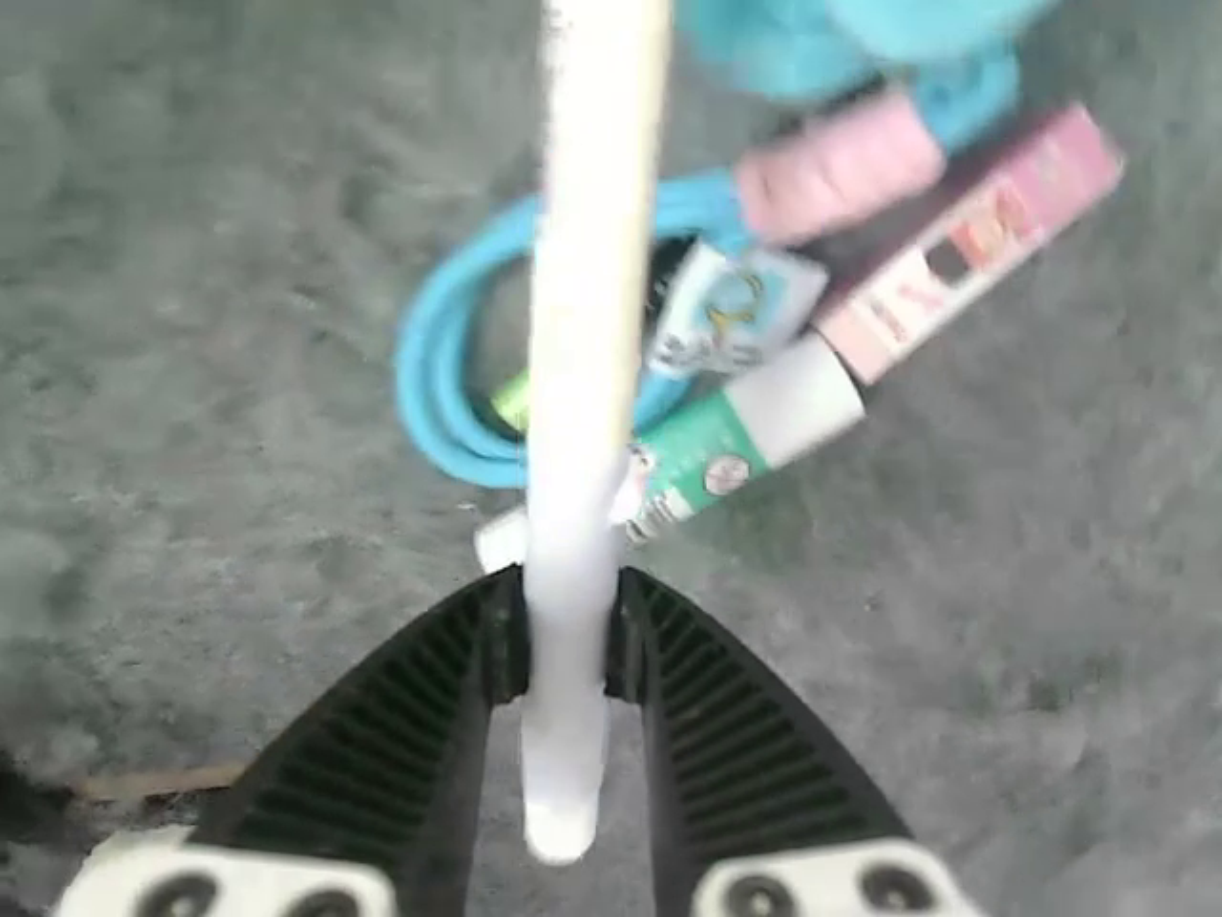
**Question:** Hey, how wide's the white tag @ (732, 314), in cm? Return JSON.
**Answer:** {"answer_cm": 2.9}

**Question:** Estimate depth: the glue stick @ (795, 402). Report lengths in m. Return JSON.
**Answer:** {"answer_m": 0.167}

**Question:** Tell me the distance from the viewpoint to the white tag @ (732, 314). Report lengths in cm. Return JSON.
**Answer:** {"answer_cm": 17.3}

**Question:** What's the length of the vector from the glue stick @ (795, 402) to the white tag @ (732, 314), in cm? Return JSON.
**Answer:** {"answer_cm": 2.2}

